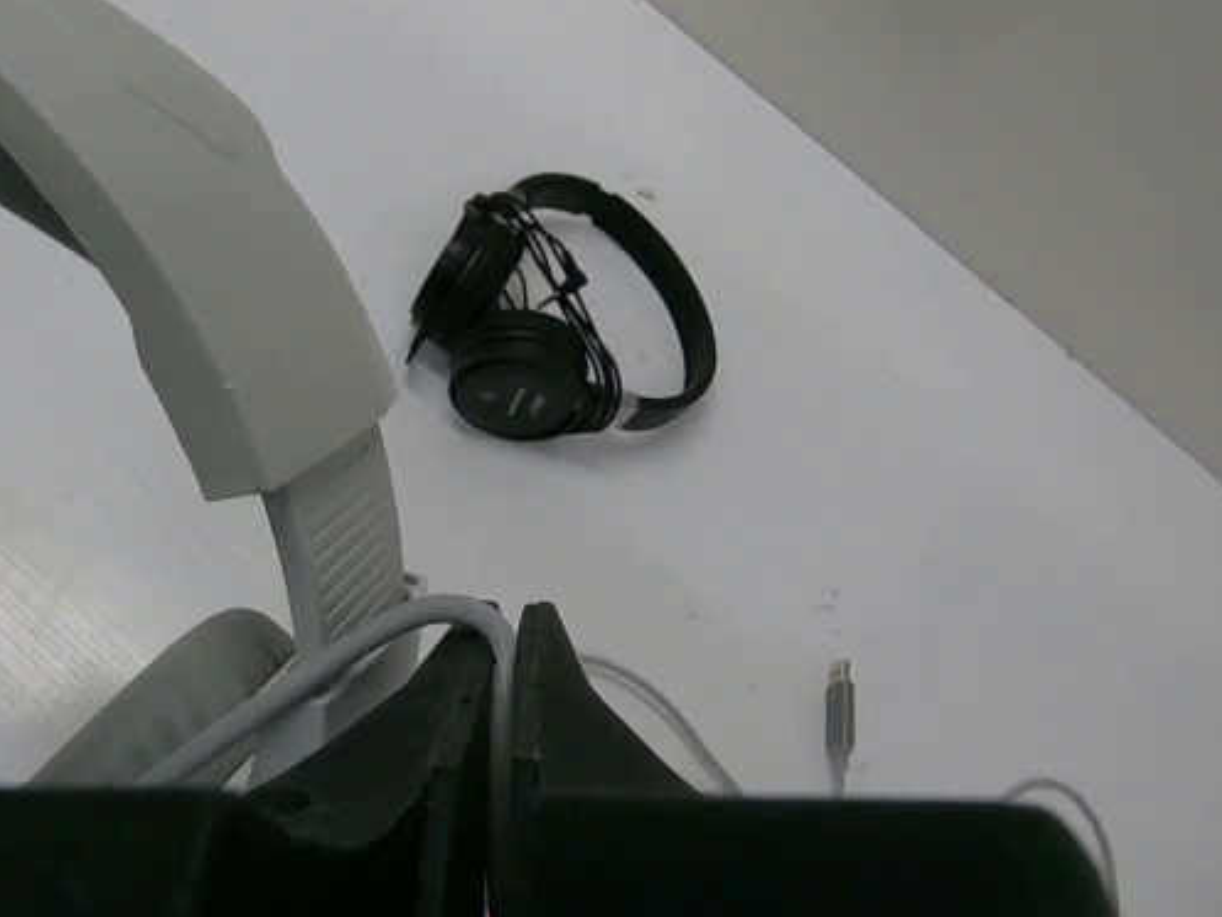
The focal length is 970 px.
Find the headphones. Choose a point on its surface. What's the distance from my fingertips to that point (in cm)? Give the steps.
Where the fingertips would meet: pixel (509, 623), depth ≈ 14.9 cm
Headphones: pixel (534, 377), depth ≈ 45.8 cm
Ahead = object depth - fingertip depth = 45.8 - 14.9 = 30.9 cm
Right of the fingertips ≈ 0.0 cm
Down from the fingertips ≈ -7.7 cm
Distance = √(ahead² + right² + down²) = √(30.9² + 0.0² + (-7.7)²) = 31.8 cm
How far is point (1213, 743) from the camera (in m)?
0.570
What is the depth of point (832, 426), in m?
0.571
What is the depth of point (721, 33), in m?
0.653
